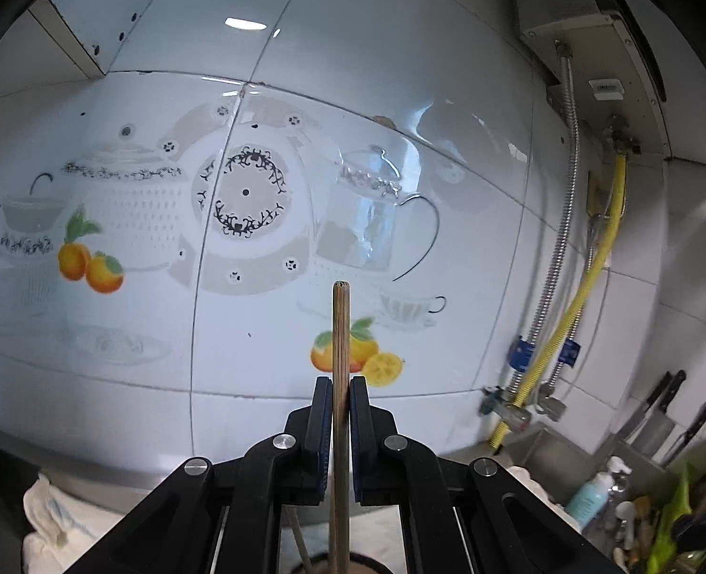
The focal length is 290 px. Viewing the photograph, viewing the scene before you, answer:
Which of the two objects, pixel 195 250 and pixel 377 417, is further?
pixel 195 250

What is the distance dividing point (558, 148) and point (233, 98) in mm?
452

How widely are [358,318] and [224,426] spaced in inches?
6.19

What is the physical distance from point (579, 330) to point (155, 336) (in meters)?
0.687

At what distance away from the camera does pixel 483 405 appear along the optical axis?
1.212 ft

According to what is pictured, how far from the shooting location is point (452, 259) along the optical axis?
0.931 feet

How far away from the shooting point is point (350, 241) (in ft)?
0.770

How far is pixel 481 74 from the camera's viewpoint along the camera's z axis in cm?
25.3

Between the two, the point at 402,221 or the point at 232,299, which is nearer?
the point at 232,299

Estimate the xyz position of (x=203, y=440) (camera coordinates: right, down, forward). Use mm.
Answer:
(-138, 140, 217)

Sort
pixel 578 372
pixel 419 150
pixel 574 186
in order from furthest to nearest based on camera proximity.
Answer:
pixel 578 372, pixel 574 186, pixel 419 150

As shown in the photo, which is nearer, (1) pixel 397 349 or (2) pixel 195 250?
(2) pixel 195 250

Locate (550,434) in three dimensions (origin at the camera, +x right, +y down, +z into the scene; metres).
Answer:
(0.425, 0.301, 0.457)

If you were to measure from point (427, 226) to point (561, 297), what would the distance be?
335 mm

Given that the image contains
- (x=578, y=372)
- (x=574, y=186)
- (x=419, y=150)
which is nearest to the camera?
(x=419, y=150)

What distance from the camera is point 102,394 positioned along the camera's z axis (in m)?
0.168

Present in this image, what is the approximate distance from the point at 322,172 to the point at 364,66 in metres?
0.112

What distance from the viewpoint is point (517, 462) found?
0.470 metres

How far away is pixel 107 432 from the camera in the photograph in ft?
0.569

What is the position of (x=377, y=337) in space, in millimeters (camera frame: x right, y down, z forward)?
(22, 47, 267)

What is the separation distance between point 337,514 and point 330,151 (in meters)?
0.231

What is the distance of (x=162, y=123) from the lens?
0.152 metres

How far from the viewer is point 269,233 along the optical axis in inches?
8.14
